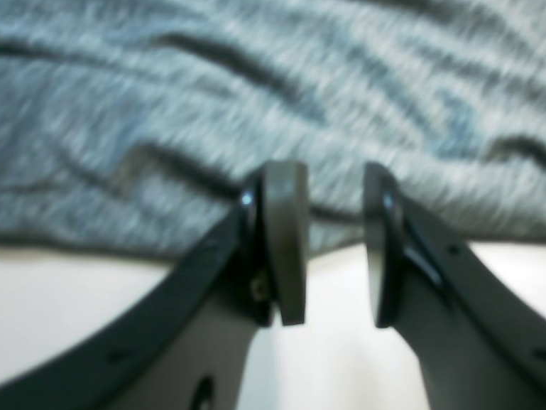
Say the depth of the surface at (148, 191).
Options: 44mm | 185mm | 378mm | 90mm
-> 185mm
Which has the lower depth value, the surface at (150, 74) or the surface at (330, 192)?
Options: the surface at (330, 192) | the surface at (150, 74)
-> the surface at (330, 192)
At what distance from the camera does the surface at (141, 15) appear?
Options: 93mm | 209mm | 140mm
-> 209mm
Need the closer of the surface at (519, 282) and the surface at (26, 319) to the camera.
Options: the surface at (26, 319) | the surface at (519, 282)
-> the surface at (519, 282)
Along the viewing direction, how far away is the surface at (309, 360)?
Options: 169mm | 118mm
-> 169mm
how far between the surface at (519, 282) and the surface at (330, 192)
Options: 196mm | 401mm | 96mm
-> 96mm
